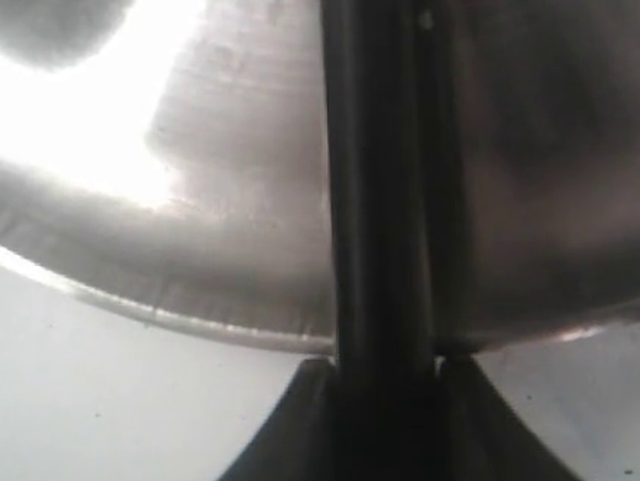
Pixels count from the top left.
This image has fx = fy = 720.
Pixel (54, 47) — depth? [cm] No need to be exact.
approximately 13 centimeters
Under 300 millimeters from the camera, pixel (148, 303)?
yes
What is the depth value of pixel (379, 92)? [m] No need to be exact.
approximately 0.11 meters
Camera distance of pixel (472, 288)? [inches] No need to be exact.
approximately 5 inches
